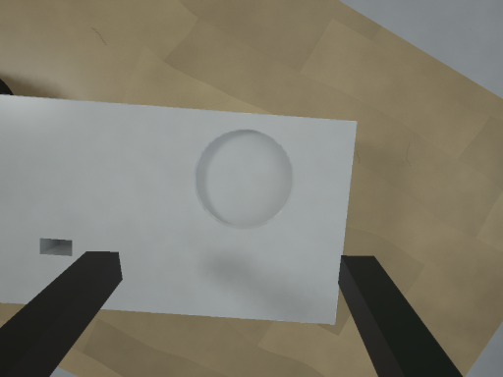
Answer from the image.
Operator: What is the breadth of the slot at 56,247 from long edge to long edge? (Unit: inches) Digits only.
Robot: 0.3
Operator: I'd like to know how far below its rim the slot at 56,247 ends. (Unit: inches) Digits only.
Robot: 0.6
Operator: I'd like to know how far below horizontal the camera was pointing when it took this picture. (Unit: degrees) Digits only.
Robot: 84
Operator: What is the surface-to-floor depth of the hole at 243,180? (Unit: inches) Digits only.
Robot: 0.2
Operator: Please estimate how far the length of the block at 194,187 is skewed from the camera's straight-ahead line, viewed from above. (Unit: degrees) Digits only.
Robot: 83
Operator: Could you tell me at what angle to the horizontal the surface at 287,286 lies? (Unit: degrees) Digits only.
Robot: 0
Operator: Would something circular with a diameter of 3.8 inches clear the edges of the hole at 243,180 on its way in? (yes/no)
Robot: no
